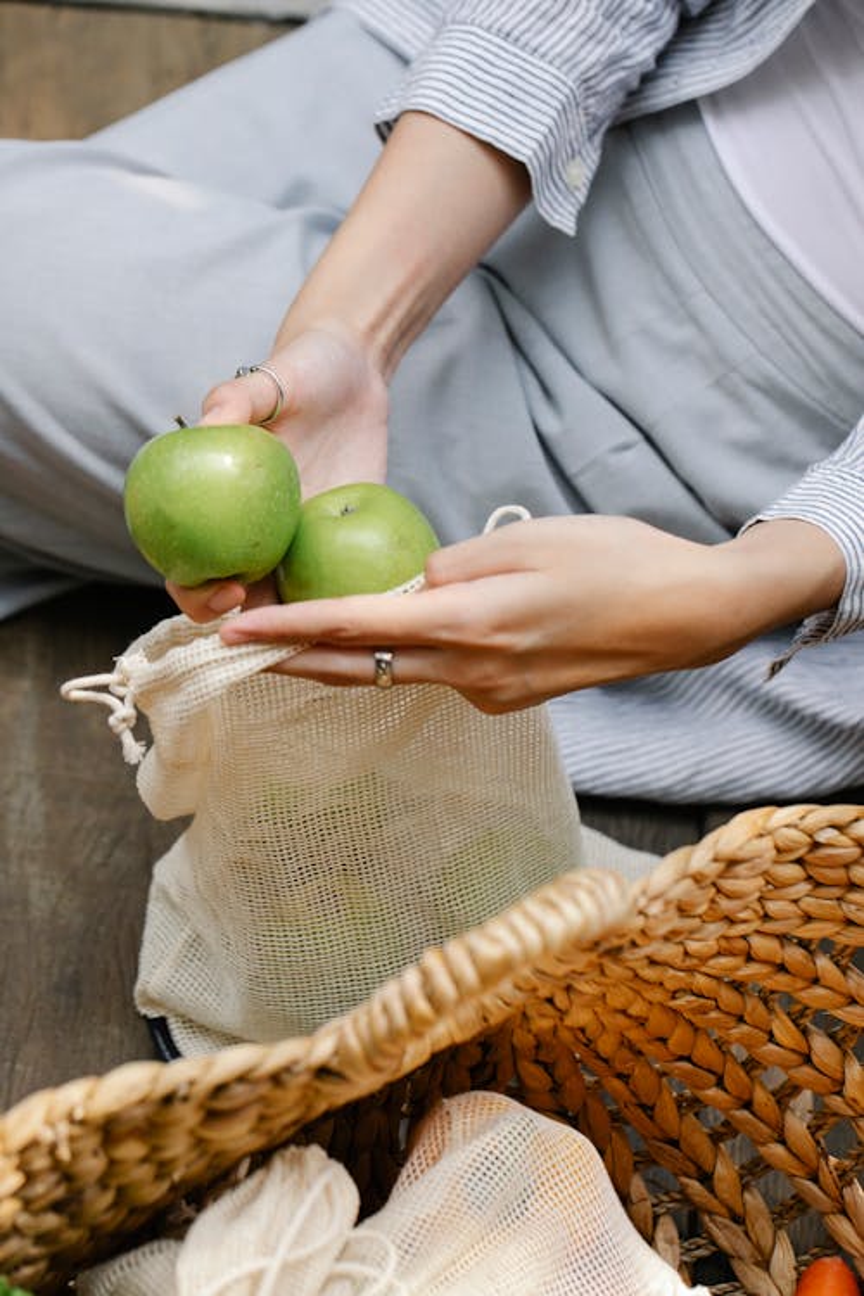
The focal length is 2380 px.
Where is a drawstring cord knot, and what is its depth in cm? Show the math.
Pixel: (114, 702)
Edge pixels: (90, 676), (144, 752)
Size in pixels = √((144 − 90)² + (752 − 676)²) = 93 px
Actual size ≈ 4.2 cm
Depth = focal length × actual size ÷ size in pixels = 2380 × 4.2 ÷ 93 = 107.5 cm
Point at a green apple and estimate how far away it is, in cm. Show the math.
Pixel: (213, 503)
Edge pixels: (125, 512), (299, 493)
Size in pixels = √((299 − 125)² + (512 − 493)²) = 175 px
Actual size ≈ 7.5 cm
Depth = focal length × actual size ÷ size in pixels = 2380 × 7.5 ÷ 175 = 102.0 cm
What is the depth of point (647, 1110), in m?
1.10
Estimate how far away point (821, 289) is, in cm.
124.2
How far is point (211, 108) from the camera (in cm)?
139.9
